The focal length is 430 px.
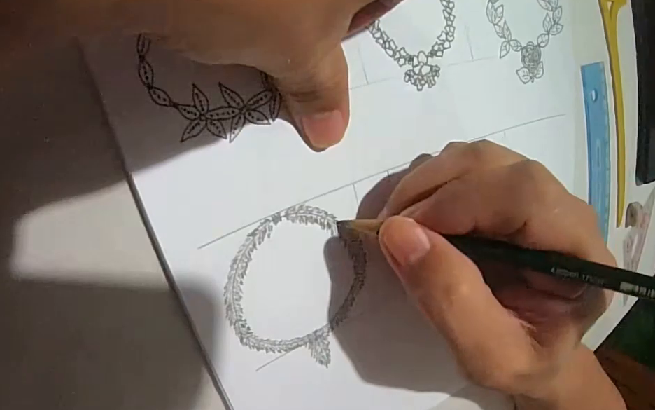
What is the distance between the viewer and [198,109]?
12.8 cm

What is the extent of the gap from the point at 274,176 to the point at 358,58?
5.3cm

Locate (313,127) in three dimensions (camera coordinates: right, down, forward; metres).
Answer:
(-0.004, -0.026, 0.145)

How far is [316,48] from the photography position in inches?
4.89

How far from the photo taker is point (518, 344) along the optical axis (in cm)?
13.3

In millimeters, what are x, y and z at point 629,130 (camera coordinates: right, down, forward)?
(231, -68, 268)

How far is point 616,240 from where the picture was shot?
289 mm

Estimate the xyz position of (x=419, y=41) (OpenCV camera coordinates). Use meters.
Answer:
(0.038, -0.066, 0.163)

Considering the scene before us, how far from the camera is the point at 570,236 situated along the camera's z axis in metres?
0.11

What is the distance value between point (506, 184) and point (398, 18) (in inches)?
3.13

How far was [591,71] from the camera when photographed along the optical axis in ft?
0.74

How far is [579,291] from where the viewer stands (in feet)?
0.39

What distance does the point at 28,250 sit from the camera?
11.0cm

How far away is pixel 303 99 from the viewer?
0.13 meters

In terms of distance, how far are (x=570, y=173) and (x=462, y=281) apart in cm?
14.4
